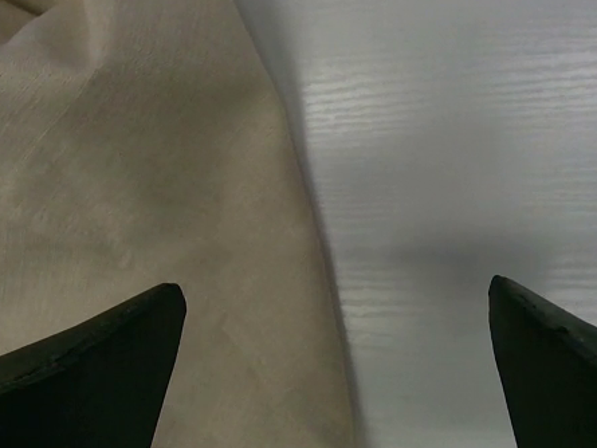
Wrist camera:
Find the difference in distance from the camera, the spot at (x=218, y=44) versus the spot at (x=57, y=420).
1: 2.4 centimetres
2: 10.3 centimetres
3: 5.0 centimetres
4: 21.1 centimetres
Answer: 2
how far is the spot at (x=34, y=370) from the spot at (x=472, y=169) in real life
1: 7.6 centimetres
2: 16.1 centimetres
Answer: 2
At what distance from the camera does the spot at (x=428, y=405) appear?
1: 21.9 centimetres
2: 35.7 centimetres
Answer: 1
